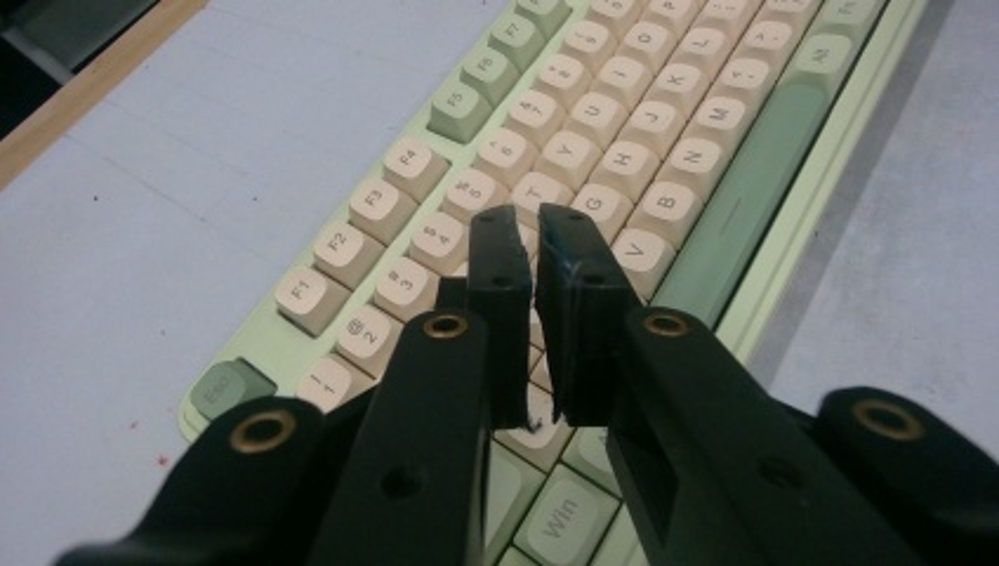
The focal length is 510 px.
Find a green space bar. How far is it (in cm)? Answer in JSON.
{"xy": [696, 291], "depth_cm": 14.1}
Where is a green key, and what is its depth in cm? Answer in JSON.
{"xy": [234, 383], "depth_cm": 15.1}
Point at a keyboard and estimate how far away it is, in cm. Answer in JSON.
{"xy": [663, 114], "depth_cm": 16.8}
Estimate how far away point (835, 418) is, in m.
0.06
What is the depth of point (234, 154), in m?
0.26
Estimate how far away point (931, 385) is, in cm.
14.1
